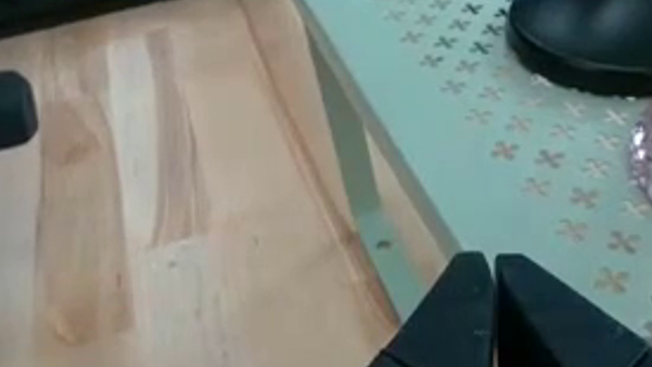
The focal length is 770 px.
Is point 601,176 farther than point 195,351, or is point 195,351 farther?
point 195,351

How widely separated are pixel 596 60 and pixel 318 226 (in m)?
0.207

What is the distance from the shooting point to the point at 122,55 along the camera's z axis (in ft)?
1.812

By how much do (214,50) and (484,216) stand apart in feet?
1.304

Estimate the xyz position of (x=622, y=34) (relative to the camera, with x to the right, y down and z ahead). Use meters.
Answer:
(0.079, -0.040, 0.196)

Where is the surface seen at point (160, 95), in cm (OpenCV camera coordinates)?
(-10.2, -5.6, 50.4)

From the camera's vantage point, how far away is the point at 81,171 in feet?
1.479

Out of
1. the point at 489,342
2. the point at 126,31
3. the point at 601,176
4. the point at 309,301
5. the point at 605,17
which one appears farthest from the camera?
the point at 126,31

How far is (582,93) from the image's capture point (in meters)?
0.200

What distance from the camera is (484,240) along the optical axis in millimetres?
164

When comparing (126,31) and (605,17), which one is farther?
(126,31)

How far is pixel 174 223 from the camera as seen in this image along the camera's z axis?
40.2 cm

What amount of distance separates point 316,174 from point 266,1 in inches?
8.74

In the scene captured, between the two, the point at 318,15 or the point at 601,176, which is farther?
the point at 318,15

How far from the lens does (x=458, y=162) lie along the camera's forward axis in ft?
0.612

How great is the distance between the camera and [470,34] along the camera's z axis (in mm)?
232

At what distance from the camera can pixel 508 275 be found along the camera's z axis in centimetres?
9.4

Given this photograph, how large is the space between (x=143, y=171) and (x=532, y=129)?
0.957ft

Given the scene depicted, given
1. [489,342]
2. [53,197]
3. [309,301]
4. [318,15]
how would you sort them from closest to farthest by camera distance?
[489,342] < [318,15] < [309,301] < [53,197]

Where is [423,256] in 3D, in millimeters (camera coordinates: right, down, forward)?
(45, 33, 352)

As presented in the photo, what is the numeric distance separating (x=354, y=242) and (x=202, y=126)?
0.472 feet

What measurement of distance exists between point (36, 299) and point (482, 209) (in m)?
0.267

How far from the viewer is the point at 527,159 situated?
18.2 centimetres
